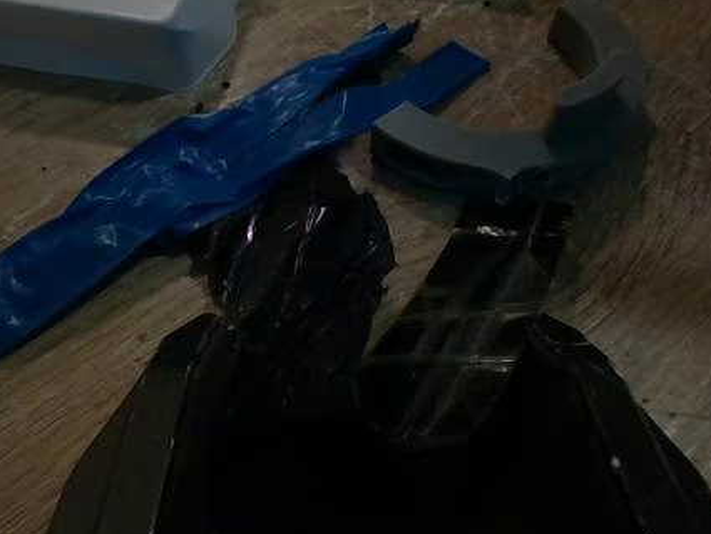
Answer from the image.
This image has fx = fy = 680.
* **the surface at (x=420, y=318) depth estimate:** 0.106 m
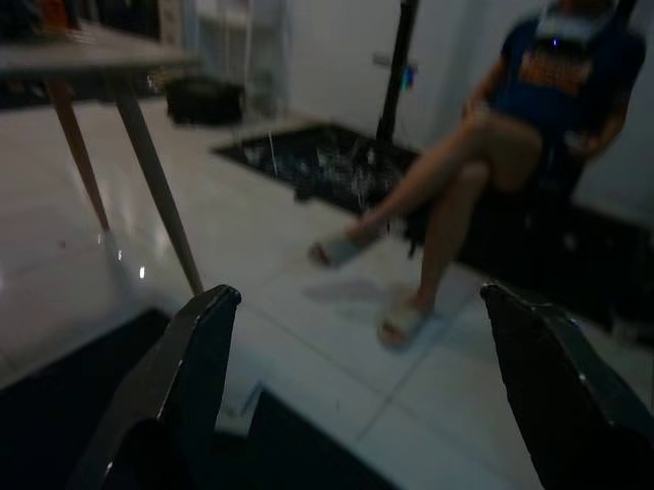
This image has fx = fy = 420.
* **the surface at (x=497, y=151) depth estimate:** 1.075 m
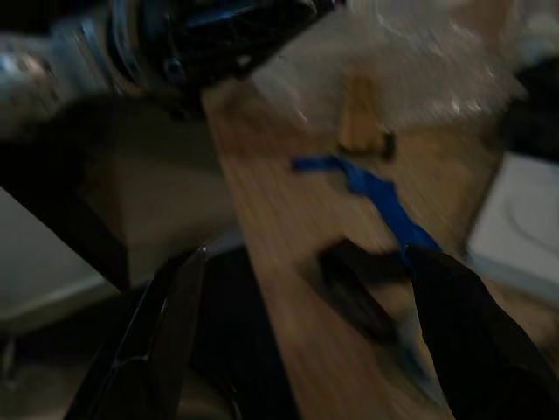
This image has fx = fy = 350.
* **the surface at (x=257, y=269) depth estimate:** 0.271 m
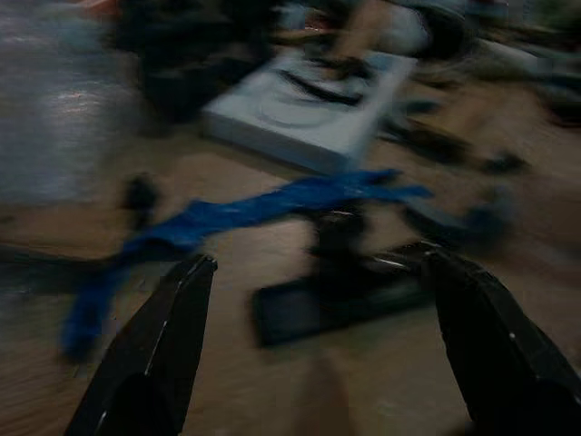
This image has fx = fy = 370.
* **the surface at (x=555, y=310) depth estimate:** 0.167 m
